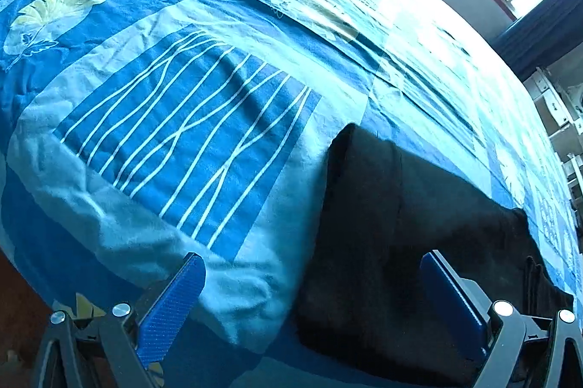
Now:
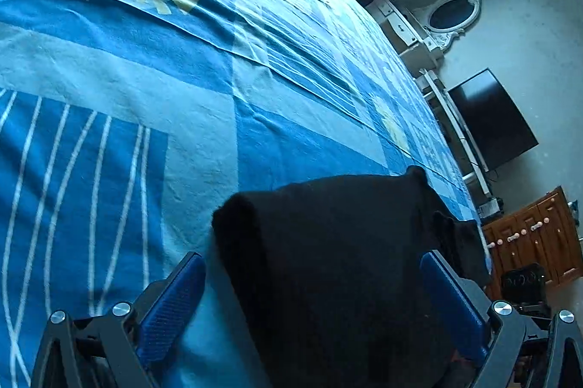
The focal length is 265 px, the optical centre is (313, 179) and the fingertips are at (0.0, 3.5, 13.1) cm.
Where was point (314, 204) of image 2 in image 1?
[399, 167]
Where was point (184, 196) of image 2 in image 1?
[321, 125]
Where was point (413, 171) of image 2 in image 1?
[513, 211]
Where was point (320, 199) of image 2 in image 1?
[404, 166]
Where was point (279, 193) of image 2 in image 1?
[377, 141]
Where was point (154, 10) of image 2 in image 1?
[324, 35]
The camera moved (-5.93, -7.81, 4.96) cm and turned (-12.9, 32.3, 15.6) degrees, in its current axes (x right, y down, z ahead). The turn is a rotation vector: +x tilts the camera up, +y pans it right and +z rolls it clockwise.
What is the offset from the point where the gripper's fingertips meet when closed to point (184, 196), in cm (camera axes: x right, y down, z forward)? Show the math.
Match in image 1: (321, 125)
Lens distortion: small
With the camera's turn undone = (321, 125) rotated by (12.9, -32.3, -15.6) degrees = (120, 65)
Disparity in y = 65 − 196 = -131 px
Pixels from centre = 65 − 179 = -114 px
Depth = (focal length × move down − pixels from centre × move ahead) / disparity = (265 × (-7.81) − (-114) × 4.96) / (-131) = (-2069.65 − (-565.44)) / (-131) = -1504.21 / (-131) = 11.5 cm
Right of the camera ≈ -6.1 cm
Down from the camera ≈ 0.8 cm
Offset = (right, down, depth) − fingertips = (-6.1, 0.8, 11.5) − (0.0, 3.5, 13.1) = (-6.1, -2.7, -1.6) cm
Is that point where the fingertips would close? no
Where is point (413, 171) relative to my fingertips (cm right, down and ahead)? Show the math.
Match in image 1: (513, 211)
Lens distortion: too large to triangulate
Depth by eye ≈ 33.9 cm
Right of the camera ≈ 13.5 cm
Down from the camera ≈ -1.0 cm
Offset = (right, down, depth) − fingertips = (13.5, -1.0, 33.9) − (0.0, 3.5, 13.1) = (13.5, -4.5, 20.8) cm
Is that point where the fingertips would close? no
